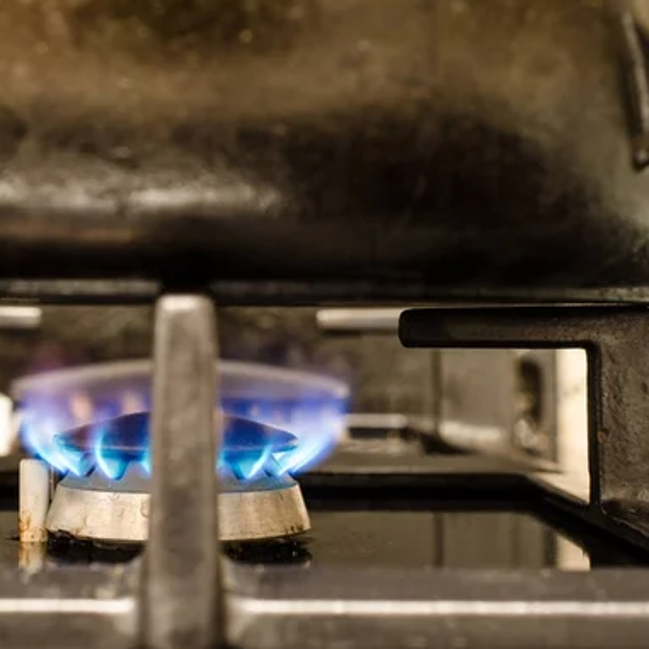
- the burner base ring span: 0.051m
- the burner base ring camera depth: 0.283m
